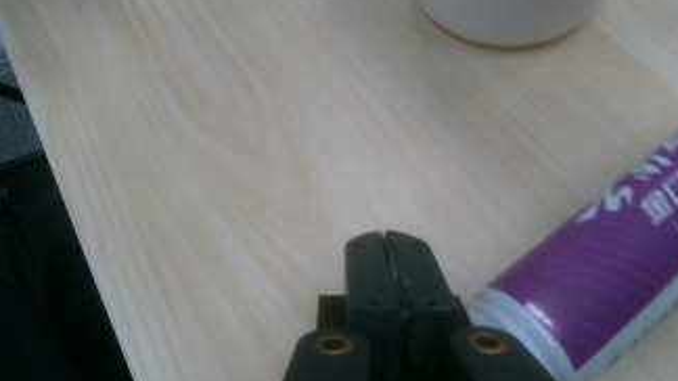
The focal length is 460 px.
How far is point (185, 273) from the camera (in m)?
0.14
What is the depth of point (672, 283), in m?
0.11
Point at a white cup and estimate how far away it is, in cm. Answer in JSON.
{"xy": [496, 15], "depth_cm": 14.8}
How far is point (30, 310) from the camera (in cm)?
23.8
